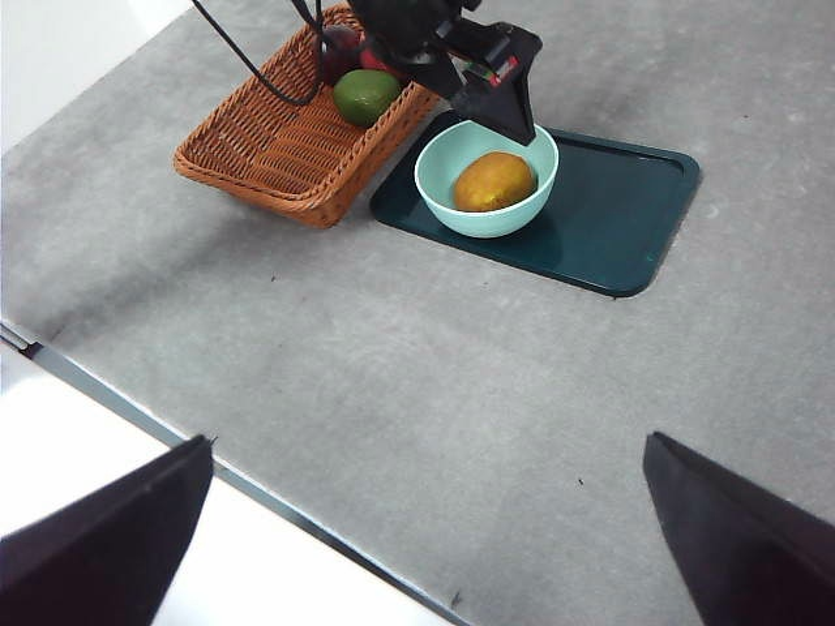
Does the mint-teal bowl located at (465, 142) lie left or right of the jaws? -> right
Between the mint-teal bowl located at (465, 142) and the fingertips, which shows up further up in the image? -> the mint-teal bowl located at (465, 142)
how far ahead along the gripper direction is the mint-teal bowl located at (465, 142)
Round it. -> approximately 0.44m
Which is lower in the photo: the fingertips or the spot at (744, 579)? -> the spot at (744, 579)
